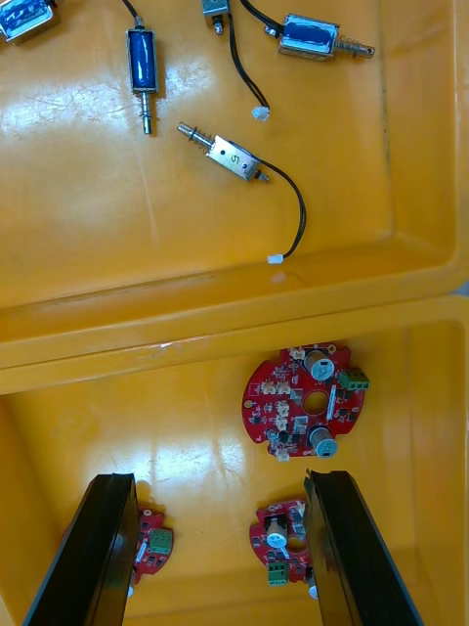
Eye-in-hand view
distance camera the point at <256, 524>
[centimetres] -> 31.7 cm.
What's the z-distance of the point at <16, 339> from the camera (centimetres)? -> 20.6 cm.
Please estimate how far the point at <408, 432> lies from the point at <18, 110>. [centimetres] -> 35.0 cm.
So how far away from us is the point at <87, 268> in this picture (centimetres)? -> 25.9 cm.
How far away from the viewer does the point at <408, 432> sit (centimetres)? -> 29.3 cm.
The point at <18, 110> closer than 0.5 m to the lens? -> Yes.
